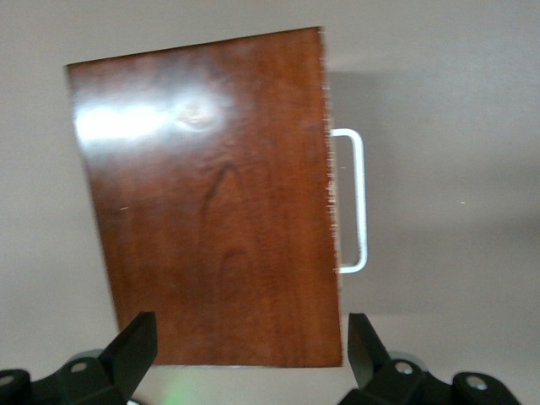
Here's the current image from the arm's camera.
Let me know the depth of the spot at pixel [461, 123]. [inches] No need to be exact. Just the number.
19
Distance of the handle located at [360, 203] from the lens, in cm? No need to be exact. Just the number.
53
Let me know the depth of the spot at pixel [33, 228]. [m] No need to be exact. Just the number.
0.61
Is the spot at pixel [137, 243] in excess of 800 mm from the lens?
No
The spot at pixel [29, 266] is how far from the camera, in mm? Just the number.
633
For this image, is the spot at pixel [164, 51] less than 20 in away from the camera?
Yes
